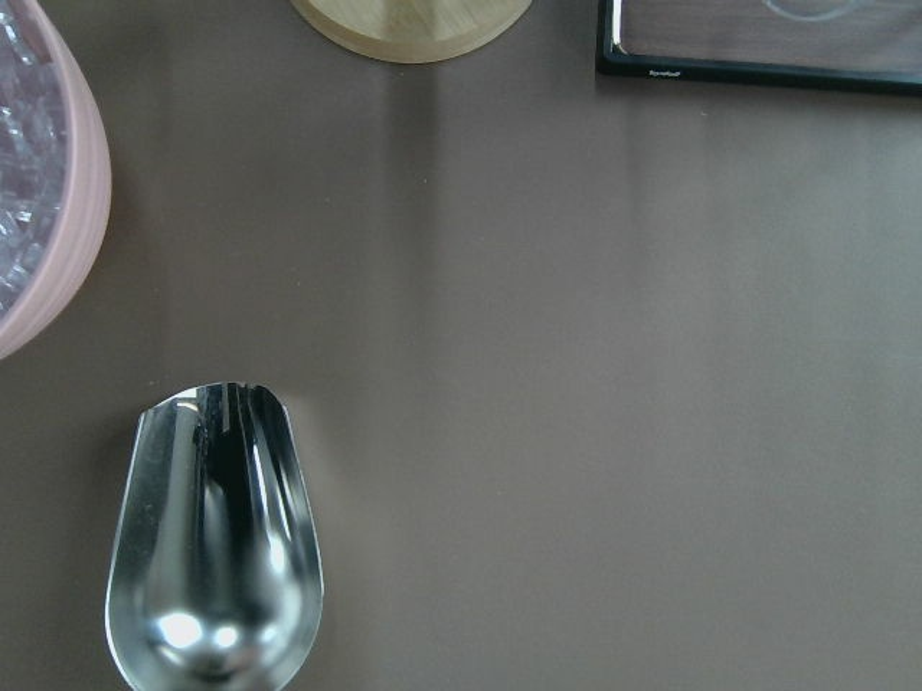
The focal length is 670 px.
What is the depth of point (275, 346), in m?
0.337
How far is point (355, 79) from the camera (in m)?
0.340
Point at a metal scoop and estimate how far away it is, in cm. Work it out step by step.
Position in the image: (216, 547)
Opposite edges: (114, 536), (316, 536)
Size in pixels = 316 − 114 = 202 px
True size ≈ 9.0 cm
Distance from the camera = focal length × true size / size in pixels = 670 × 9.0 / 202 = 29.9 cm
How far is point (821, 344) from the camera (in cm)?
34.6
